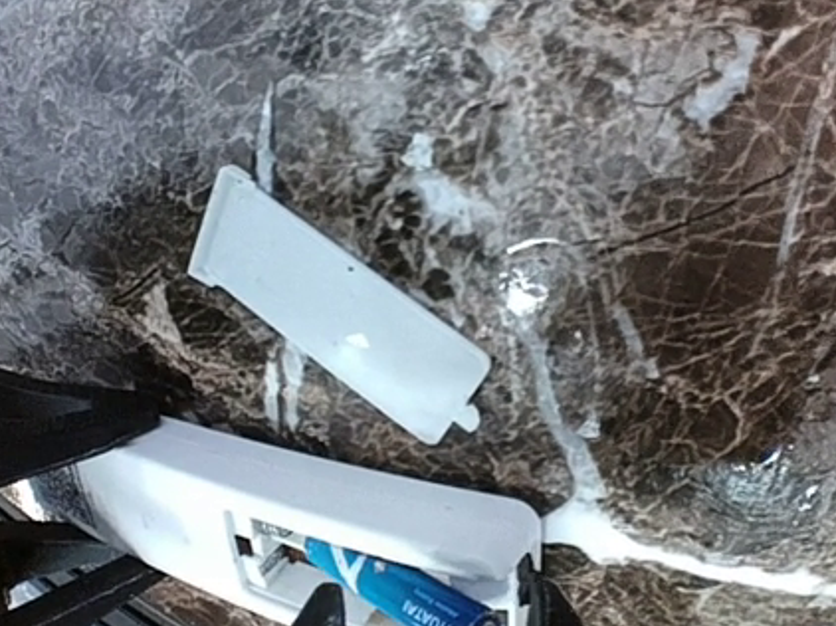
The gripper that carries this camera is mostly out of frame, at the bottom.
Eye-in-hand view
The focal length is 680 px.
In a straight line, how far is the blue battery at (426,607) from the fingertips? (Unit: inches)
Distance is 0.5 inches.
